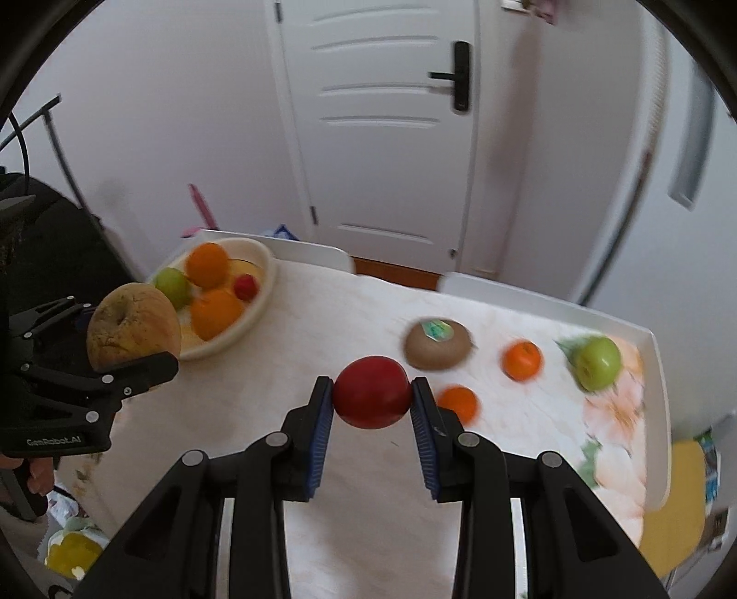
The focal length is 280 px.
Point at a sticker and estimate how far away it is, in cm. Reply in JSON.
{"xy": [436, 329], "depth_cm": 23.4}
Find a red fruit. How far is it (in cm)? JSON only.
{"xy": [372, 391], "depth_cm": 10.8}
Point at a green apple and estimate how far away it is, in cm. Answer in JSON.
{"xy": [597, 362], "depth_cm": 19.1}
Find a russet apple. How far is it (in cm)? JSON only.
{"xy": [134, 323], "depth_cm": 11.6}
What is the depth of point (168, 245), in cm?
71.8
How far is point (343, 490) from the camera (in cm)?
18.5
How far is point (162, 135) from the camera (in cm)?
53.8
